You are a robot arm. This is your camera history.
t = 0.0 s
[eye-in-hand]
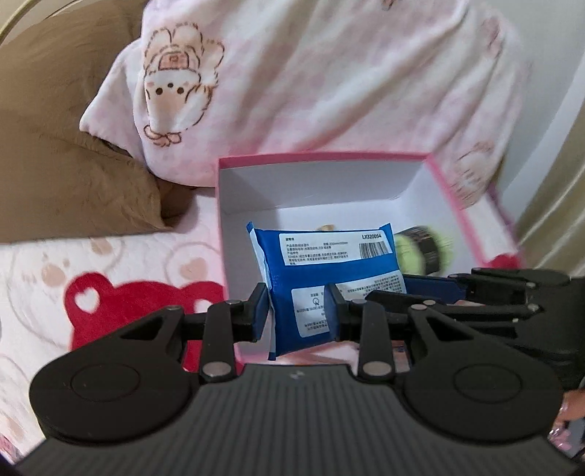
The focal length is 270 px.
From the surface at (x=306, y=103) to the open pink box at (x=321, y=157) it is 7.0 cm.
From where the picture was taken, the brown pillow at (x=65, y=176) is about 25.0 cm away.
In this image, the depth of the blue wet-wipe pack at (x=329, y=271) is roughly 16.4 cm.
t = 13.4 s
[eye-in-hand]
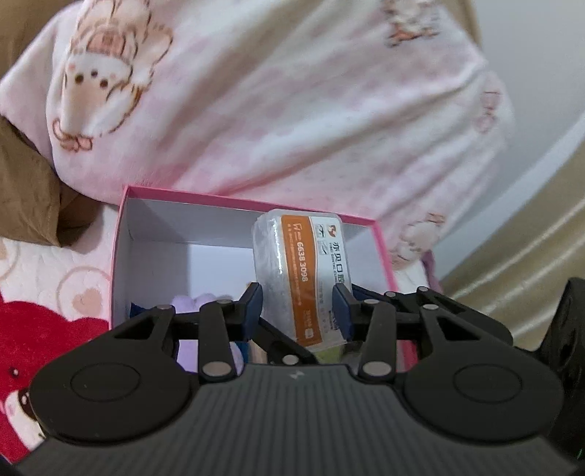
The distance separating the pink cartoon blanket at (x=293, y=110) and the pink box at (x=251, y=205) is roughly 9.9 cm.
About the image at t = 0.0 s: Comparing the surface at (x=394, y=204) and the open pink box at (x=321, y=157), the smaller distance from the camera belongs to the open pink box at (x=321, y=157).
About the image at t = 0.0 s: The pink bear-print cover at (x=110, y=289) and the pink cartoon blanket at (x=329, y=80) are 37.0 cm apart.
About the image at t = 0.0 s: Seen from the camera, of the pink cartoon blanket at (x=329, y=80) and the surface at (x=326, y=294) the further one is the pink cartoon blanket at (x=329, y=80).
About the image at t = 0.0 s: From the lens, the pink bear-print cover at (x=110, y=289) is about 27.6 cm away.
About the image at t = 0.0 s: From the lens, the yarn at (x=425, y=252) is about 29.7 cm away.
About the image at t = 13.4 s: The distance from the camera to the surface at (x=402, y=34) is 20.7 cm.
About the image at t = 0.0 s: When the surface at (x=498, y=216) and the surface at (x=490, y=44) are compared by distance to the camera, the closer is the surface at (x=490, y=44).
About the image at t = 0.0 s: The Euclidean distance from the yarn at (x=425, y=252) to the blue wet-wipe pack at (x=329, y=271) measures 18.8 cm.
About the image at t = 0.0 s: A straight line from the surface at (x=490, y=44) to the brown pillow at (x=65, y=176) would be 63.2 cm long.
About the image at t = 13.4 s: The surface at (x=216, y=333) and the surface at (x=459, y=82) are 35.4 cm apart.
